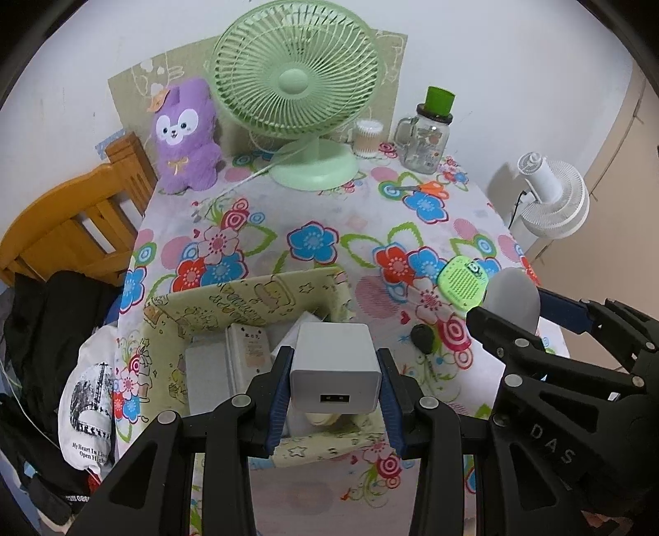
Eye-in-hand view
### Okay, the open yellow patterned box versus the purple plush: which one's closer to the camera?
The open yellow patterned box.

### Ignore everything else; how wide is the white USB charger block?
3.7 cm.

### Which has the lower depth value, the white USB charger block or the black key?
The white USB charger block.

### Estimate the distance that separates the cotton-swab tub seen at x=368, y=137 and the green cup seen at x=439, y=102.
16.6 cm.

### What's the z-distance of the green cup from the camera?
33.2 cm.

